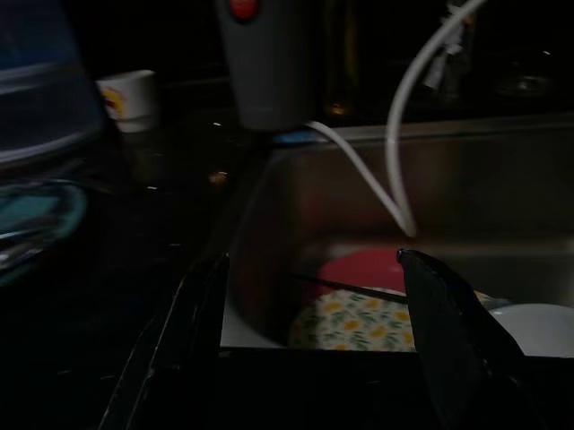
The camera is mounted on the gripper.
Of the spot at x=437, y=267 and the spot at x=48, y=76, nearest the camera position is the spot at x=437, y=267.
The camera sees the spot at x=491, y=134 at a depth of 48 cm.
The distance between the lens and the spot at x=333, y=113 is 54 cm.
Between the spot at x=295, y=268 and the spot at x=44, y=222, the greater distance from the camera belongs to the spot at x=295, y=268.
